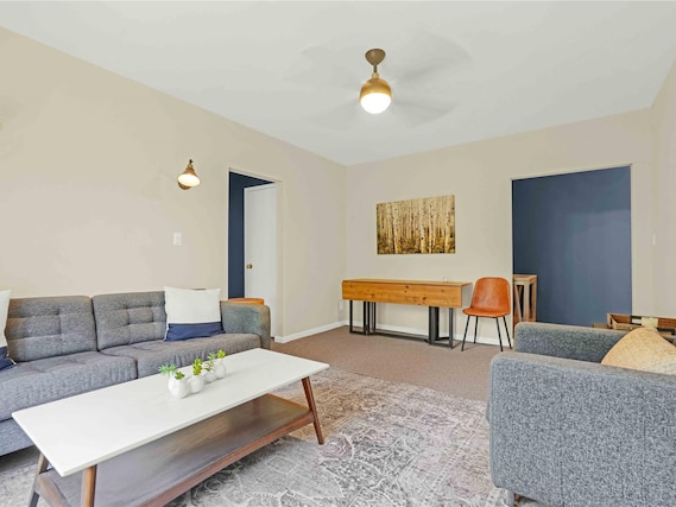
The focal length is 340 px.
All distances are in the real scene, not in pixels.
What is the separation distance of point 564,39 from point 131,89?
127 inches

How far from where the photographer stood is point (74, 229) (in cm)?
246

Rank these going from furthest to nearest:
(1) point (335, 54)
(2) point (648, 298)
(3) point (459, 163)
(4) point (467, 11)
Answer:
(3) point (459, 163) → (2) point (648, 298) → (1) point (335, 54) → (4) point (467, 11)

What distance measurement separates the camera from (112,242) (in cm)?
264

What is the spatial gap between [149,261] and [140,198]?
534 mm

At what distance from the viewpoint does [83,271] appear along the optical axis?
2492 millimetres

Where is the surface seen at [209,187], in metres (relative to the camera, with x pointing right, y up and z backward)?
(-1.28, 0.66, -3.35)

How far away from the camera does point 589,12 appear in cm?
196

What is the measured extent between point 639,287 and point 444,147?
2547 millimetres

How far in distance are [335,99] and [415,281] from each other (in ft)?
7.79

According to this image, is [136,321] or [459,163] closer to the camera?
[136,321]

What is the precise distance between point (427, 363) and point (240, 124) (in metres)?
3.16

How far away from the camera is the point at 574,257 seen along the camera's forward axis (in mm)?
4858

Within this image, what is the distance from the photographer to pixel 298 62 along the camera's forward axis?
2.44m

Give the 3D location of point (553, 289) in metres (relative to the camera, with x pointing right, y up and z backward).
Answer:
(3.23, -0.54, -5.05)

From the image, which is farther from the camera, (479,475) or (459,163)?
(459,163)

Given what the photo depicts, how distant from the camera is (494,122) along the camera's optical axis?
3.54 meters

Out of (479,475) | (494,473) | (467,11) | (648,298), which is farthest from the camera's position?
(648,298)

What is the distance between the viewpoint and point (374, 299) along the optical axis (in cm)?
437

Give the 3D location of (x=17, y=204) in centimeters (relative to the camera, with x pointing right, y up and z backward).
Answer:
(-211, 32, -220)

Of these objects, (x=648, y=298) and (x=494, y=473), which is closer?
(x=494, y=473)

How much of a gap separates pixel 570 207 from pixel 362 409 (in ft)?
14.8

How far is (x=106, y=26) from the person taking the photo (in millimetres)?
2113
